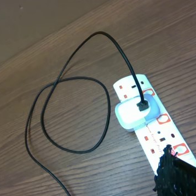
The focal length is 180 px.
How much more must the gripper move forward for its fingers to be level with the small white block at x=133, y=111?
18.6 cm
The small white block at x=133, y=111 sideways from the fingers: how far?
9.7 cm right
